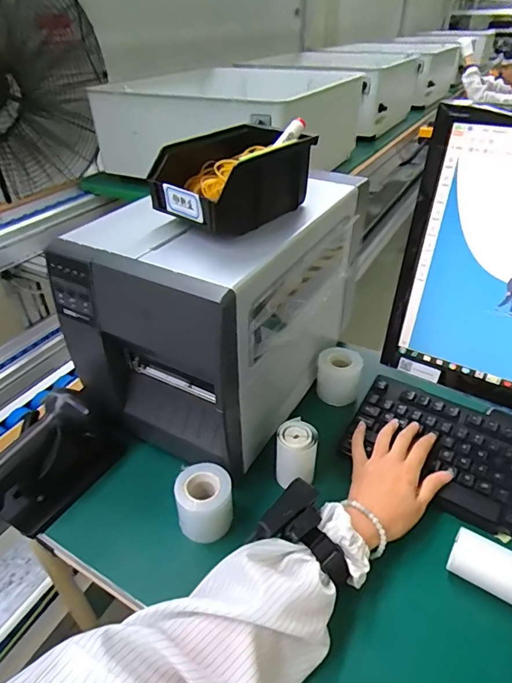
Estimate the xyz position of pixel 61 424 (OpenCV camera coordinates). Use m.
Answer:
(-0.220, 0.094, 0.500)

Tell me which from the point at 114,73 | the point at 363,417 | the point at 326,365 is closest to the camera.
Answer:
the point at 363,417

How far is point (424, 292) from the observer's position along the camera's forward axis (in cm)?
52.6

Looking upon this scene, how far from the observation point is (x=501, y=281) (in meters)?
0.47

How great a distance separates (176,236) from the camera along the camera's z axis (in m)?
0.47

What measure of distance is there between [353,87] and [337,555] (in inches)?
50.02

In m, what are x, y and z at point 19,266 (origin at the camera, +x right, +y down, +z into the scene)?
(-0.590, -0.188, 1.105)

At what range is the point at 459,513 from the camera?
493 mm

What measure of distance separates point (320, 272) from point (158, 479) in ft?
1.09

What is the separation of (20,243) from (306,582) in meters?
1.00

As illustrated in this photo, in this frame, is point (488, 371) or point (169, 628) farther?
point (488, 371)

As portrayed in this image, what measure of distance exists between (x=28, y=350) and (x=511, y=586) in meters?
1.21

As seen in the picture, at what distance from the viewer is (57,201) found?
3.897 ft

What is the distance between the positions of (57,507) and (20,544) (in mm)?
398

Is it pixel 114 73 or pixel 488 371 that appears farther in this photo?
pixel 114 73

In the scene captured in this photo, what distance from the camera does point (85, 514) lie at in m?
0.52

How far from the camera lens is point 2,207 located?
1077 millimetres

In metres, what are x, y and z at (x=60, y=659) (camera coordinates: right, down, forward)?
(-0.132, 0.214, 0.298)

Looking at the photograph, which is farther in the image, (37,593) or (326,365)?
(37,593)

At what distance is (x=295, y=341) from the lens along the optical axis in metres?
0.56

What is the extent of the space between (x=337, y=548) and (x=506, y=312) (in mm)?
311

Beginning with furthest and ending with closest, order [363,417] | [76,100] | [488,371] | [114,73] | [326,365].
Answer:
[114,73], [76,100], [326,365], [363,417], [488,371]

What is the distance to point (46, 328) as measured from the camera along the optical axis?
4.152 ft
